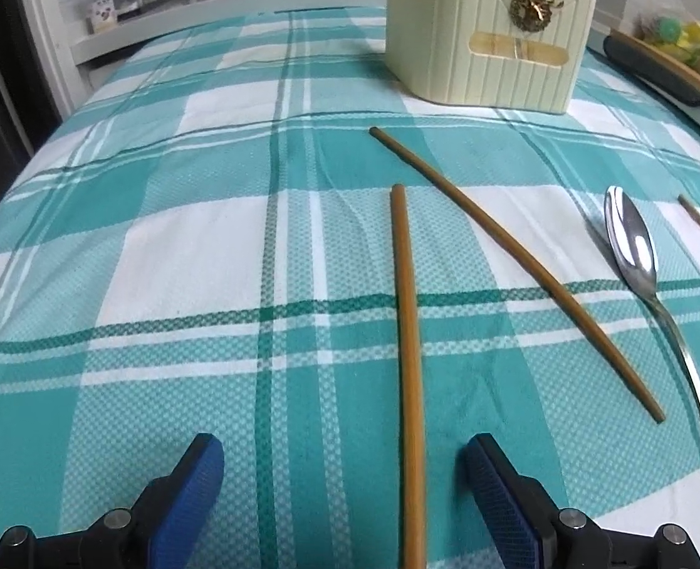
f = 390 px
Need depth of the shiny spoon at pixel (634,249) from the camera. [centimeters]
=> Around 15.5 cm.
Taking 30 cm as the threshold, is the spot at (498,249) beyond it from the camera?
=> no
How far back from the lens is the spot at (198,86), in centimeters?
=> Approximately 32.5 cm.
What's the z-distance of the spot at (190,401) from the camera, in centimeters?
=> Approximately 12.1 cm.
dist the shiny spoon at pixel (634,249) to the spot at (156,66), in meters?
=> My estimate is 0.547 m.
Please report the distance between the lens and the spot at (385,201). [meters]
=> 0.191 m from the camera.
